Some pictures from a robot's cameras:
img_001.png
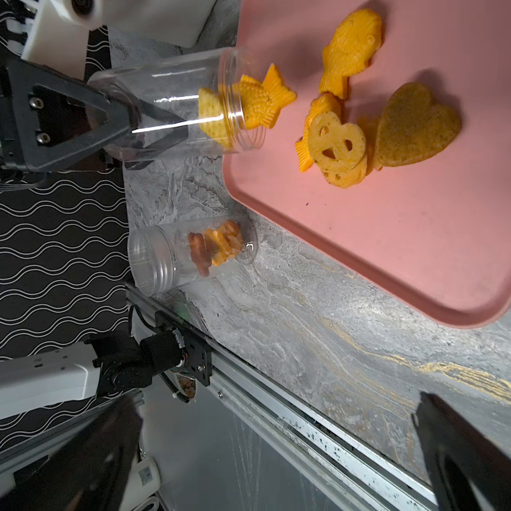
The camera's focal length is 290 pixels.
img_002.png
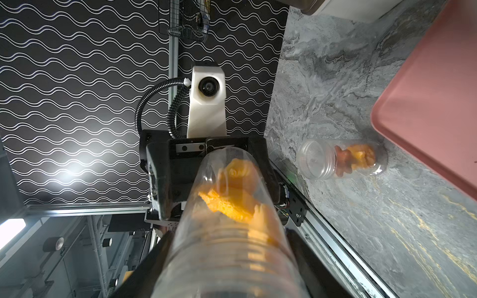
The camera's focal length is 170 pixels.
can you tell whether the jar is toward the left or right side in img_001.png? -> left
